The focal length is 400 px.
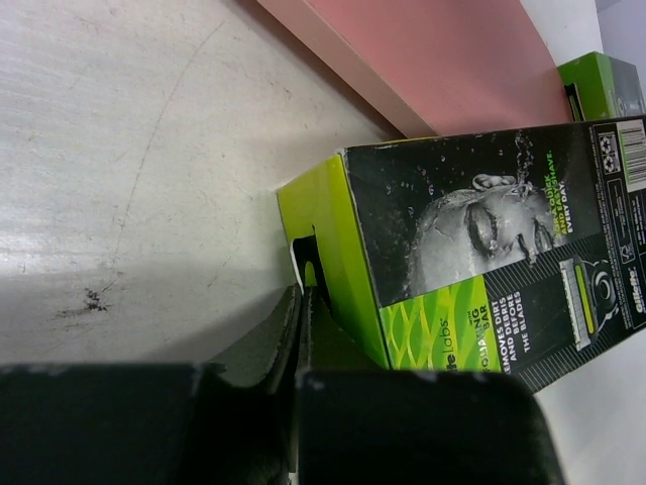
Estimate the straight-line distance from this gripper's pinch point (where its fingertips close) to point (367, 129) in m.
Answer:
0.100

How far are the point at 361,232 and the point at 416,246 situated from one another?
0.064 feet

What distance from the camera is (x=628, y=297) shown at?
17.8 centimetres

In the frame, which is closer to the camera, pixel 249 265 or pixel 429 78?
pixel 249 265

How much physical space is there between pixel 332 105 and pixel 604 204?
0.132m

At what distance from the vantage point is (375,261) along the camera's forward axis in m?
0.117

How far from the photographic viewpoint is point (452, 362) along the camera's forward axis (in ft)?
0.410

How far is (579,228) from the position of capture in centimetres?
16.6

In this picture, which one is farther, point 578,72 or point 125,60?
point 578,72

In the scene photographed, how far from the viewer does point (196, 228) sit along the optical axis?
137 millimetres

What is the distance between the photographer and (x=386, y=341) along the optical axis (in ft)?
0.379

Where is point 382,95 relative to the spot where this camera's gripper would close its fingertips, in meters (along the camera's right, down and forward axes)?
(0.033, -0.086, 0.031)

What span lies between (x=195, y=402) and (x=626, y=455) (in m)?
0.536

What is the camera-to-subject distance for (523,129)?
6.17 inches

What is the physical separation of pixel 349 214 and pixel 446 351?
0.053 metres

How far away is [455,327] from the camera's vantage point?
0.418ft

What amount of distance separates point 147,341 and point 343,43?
133mm

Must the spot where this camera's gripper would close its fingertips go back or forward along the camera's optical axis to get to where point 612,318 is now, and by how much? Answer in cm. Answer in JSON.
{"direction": "forward", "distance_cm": 2.1}

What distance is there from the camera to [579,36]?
51.6 cm

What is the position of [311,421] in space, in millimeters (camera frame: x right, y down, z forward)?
(-1, 14, 31)

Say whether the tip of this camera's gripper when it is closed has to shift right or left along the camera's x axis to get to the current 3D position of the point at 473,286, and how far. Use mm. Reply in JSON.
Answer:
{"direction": "right", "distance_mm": 56}

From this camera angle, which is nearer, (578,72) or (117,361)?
(117,361)

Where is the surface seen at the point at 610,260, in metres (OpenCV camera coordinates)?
(0.129, 0.006, 0.174)

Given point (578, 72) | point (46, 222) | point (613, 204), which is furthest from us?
point (578, 72)

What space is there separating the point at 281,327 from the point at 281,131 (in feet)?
0.318

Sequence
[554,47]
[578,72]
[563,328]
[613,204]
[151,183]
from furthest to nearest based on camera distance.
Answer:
[554,47], [578,72], [613,204], [563,328], [151,183]

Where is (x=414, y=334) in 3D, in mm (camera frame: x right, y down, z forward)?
(28, 26, 120)
